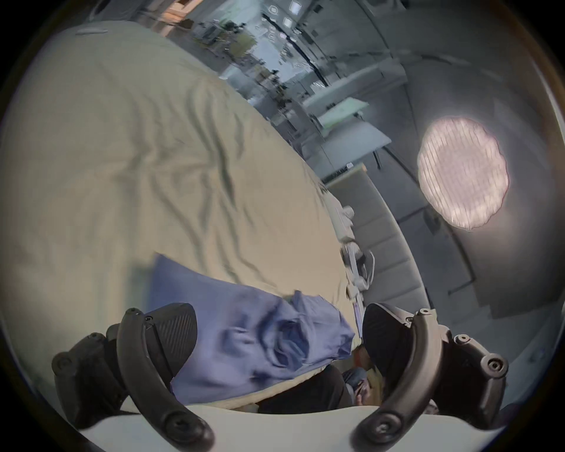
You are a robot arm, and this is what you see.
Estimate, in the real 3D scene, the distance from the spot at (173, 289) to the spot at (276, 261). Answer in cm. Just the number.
22.1
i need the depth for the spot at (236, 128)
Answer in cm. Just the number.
46.2
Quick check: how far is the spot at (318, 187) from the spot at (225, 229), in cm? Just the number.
98.1
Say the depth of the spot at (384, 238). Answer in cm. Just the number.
91.2
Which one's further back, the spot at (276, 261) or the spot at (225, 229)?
spot at (276, 261)
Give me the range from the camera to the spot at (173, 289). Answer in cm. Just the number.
14.7
